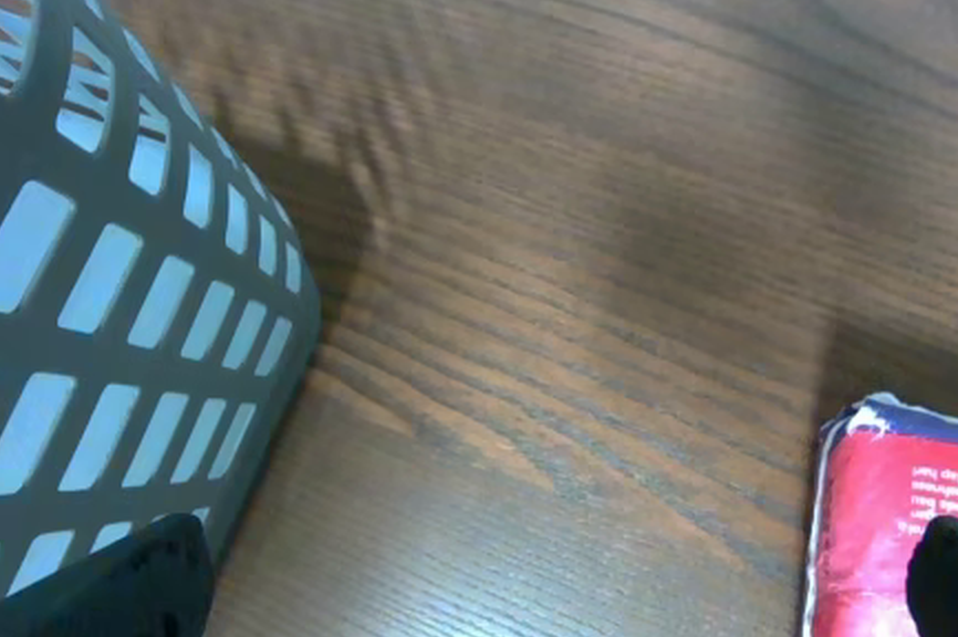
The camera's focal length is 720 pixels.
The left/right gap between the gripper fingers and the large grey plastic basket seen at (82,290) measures 0.099m to the left.
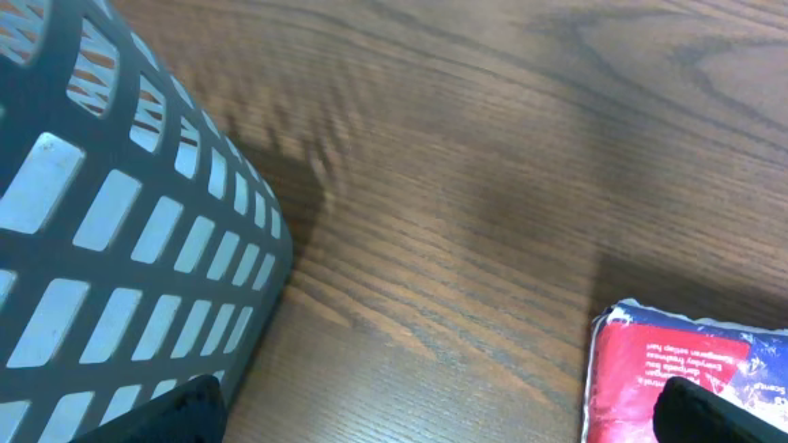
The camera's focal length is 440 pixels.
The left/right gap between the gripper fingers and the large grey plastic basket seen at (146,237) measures 0.099m to the left.
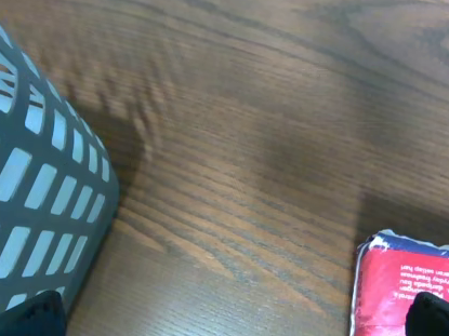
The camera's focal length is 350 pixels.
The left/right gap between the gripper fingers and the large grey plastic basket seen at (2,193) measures 0.101m to the left.
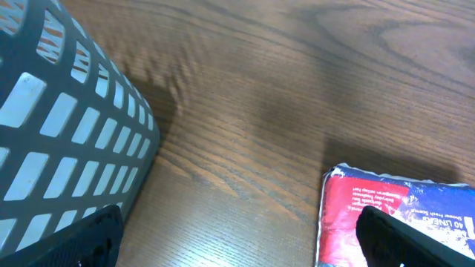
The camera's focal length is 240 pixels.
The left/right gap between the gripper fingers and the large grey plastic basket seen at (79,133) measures 0.100m to the left.
